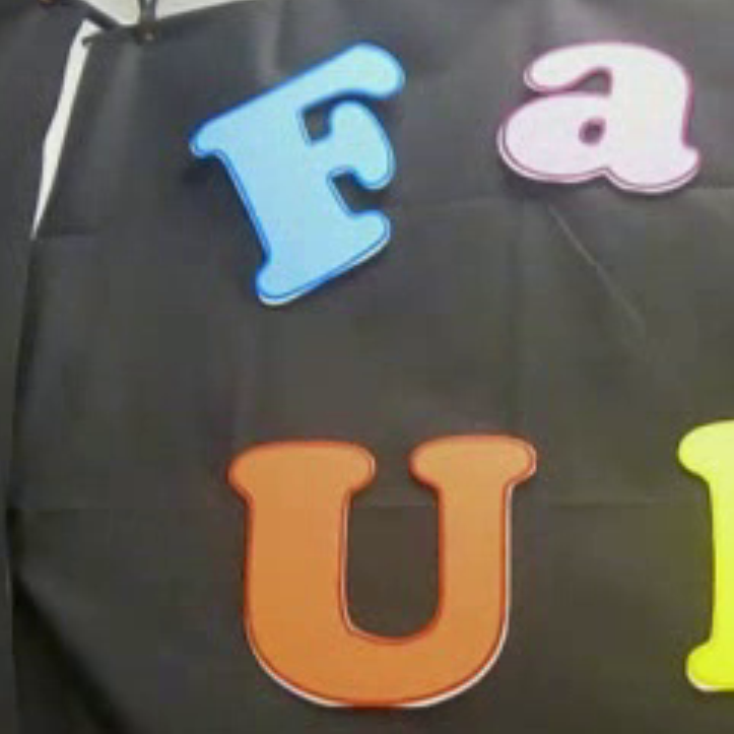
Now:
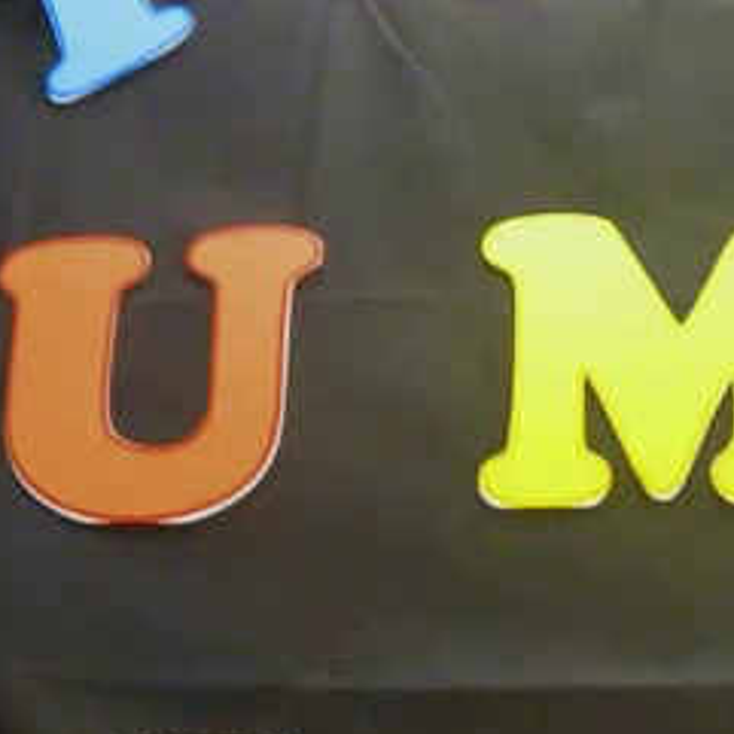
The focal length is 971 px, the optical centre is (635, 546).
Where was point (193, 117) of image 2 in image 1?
[400, 323]
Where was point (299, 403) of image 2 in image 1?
[522, 600]
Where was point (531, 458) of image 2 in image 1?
[733, 646]
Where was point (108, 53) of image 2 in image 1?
[312, 256]
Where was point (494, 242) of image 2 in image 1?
[689, 449]
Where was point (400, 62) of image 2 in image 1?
[588, 271]
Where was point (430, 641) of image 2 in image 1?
out of view
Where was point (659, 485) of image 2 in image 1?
out of view
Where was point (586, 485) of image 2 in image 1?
out of view
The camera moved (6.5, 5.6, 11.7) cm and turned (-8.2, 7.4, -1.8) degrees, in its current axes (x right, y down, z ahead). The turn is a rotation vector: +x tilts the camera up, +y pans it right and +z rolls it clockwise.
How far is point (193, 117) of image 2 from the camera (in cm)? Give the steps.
In image 1: (400, 323)
Lens distortion: too large to triangulate
Depth by eye ~ 77.2 cm
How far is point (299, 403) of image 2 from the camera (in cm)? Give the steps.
In image 1: (522, 600)
Lens distortion: too large to triangulate
Depth by eye ~ 79.7 cm
